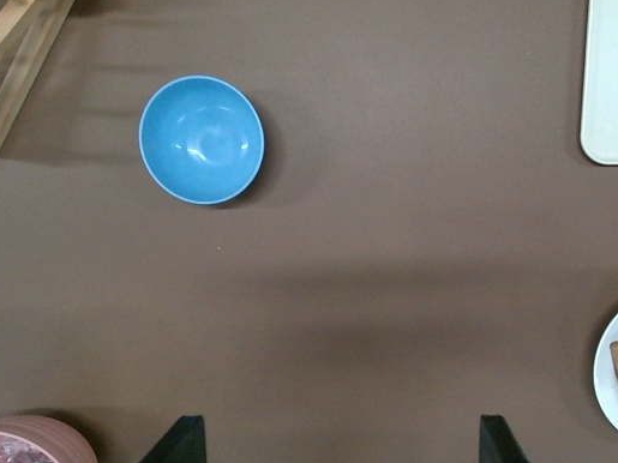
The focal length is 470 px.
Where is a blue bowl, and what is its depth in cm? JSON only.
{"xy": [202, 140], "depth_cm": 53.8}
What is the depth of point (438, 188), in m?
0.554
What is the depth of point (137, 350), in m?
0.593
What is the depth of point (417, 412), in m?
0.601
